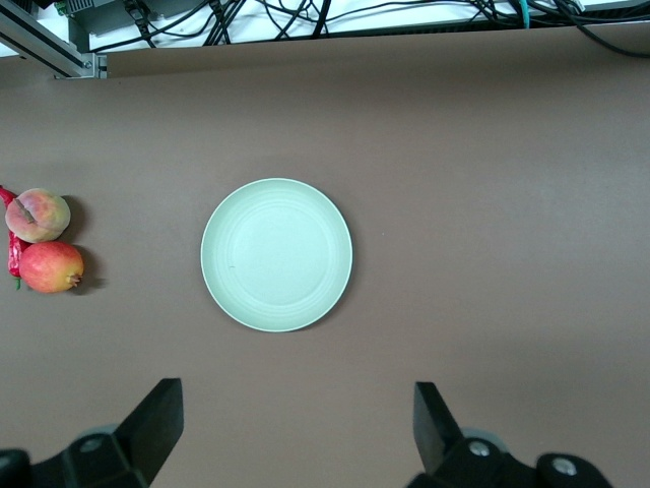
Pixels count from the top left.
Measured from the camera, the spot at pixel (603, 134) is 22 in away.
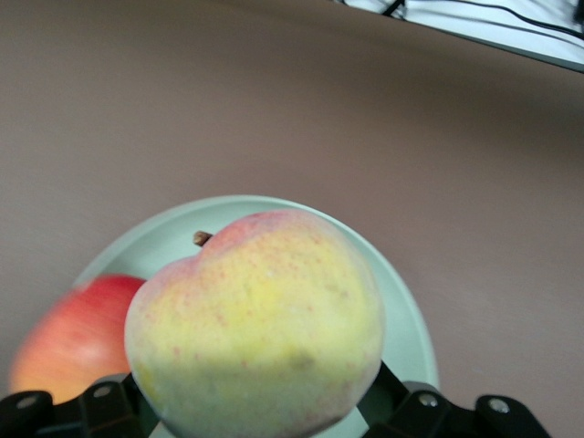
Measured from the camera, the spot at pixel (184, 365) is 4 in away.
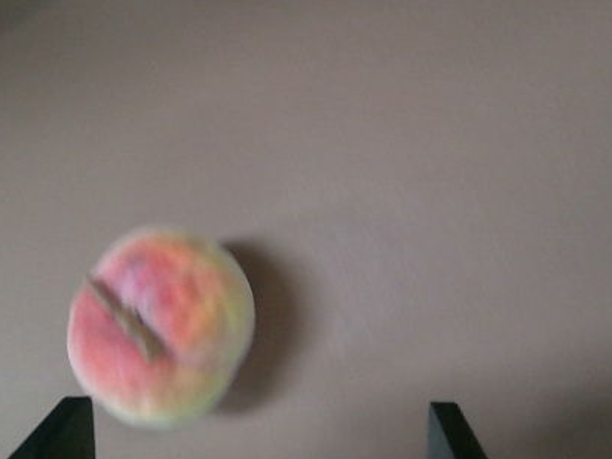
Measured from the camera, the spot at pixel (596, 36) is 9 in away.
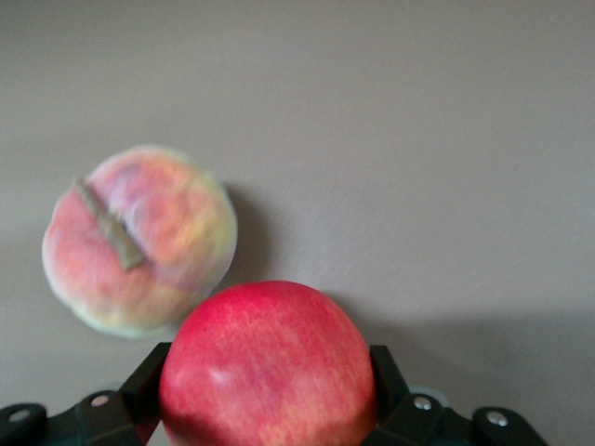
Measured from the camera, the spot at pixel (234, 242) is 6 in away.
